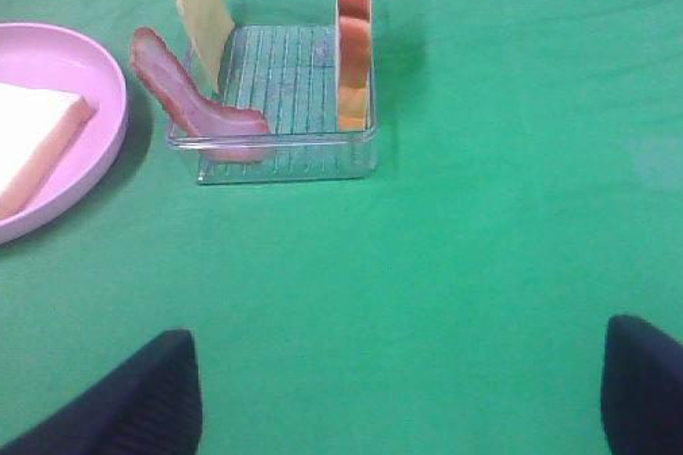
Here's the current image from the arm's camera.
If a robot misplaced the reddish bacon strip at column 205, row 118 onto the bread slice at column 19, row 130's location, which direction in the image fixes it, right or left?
right
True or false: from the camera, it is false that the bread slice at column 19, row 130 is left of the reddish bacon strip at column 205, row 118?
false
